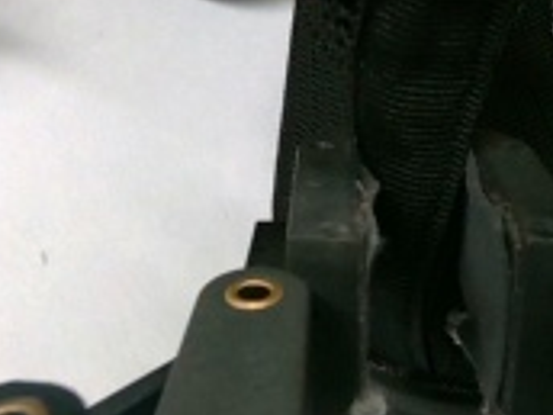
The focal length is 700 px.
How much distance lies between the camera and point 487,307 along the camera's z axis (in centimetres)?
8.5

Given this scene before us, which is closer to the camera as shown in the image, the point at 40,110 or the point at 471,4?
the point at 471,4

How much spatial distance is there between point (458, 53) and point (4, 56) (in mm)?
238

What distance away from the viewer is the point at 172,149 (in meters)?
0.228

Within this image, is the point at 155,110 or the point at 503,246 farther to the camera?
the point at 155,110

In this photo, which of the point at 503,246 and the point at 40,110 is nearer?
the point at 503,246

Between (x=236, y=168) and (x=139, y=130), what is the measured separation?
42 millimetres

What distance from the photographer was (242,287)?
2.93 inches

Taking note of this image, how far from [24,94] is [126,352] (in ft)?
0.409

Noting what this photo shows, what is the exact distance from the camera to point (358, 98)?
9.7cm

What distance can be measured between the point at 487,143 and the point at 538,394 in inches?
1.40

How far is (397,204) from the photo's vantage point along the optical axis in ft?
0.322

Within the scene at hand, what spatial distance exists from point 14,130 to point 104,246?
0.236 ft

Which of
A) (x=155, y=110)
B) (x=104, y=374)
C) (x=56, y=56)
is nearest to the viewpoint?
(x=104, y=374)

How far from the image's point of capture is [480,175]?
8.7 cm

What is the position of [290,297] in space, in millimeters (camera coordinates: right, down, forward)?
(2, 9, 72)

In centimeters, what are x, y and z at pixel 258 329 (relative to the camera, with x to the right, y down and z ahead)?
(-0.1, 1.1, 6.7)

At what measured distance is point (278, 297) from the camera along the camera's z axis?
0.072m

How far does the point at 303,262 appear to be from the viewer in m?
0.078

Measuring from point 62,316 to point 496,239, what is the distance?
143mm

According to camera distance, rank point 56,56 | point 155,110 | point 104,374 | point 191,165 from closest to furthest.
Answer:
1. point 104,374
2. point 191,165
3. point 155,110
4. point 56,56

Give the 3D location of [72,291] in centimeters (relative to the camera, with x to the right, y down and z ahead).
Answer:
(-5.5, 2.2, 19.9)

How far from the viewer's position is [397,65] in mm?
92
